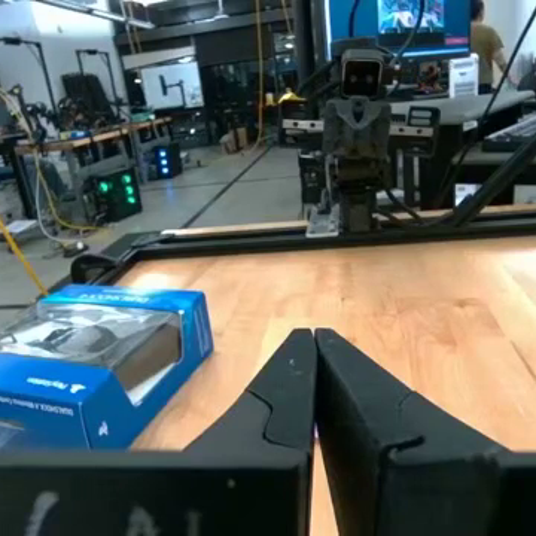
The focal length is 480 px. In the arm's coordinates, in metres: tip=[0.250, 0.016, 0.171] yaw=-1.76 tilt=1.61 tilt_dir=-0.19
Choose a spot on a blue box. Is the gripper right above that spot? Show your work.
Blue box: at (26, 401)
Where the gripper would land: below the picture
Offset right in the picture ≈ -0.195 m
Offset up in the picture ≈ 0.192 m
Picture right, in the arm's axes = (cos(yaw), sin(yaw)) = (cos(-1.76), sin(-1.76)) = (-0.188, -0.982)
Picture up, in the arm's axes = (-sin(yaw), cos(yaw)) = (0.982, -0.188)
Move = offset right × picture right + offset up × picture up = -0.195 × (-0.188, -0.982) + 0.192 × (0.982, -0.188) = (0.225, 0.155) m
Target = tip + move = (0.250, 0.016) + (0.225, 0.155) = (0.475, 0.171) m
Length of the move = √(0.225² + 0.155²) = 0.273 m
Lined up (within 0.02 m)? 0.273 ≥ 0.02, so no
